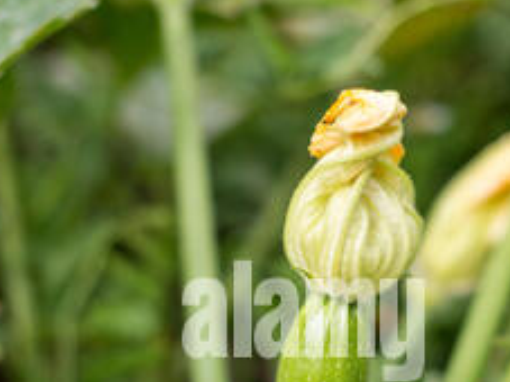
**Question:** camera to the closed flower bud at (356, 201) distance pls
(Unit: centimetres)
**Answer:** Around 59 centimetres.

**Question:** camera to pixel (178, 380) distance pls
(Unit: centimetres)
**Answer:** Around 97 centimetres.

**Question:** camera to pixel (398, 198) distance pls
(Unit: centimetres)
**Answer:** Around 60 centimetres.

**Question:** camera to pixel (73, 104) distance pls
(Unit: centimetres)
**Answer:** Around 106 centimetres.

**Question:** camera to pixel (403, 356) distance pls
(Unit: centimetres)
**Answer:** Around 80 centimetres.

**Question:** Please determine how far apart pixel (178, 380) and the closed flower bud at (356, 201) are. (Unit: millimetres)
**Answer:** Around 400 millimetres.

